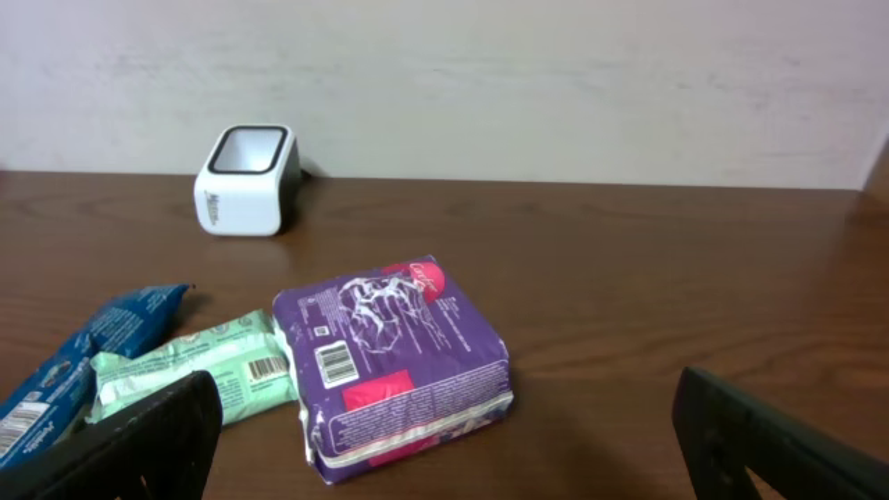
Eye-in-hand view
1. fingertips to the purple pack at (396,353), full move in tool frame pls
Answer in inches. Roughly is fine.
left 1 inch, down 4 inches, forward 5 inches
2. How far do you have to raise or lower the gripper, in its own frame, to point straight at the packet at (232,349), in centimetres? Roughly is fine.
down 11 centimetres
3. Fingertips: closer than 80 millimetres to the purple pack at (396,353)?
nope
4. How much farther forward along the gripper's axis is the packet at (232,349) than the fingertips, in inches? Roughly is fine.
6 inches
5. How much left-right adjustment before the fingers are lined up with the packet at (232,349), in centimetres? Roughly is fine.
left 14 centimetres
